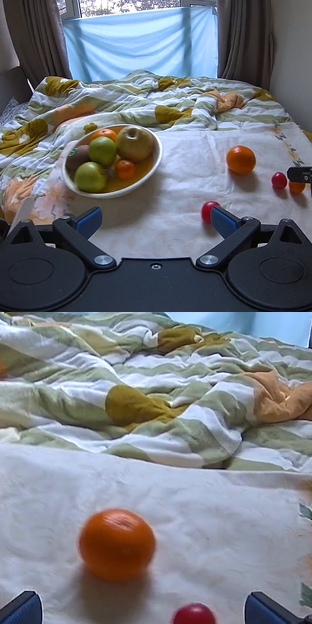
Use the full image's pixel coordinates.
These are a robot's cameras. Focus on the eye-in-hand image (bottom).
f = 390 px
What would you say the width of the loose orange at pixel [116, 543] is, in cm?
5.7 cm.
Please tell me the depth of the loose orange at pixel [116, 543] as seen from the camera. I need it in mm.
270 mm.
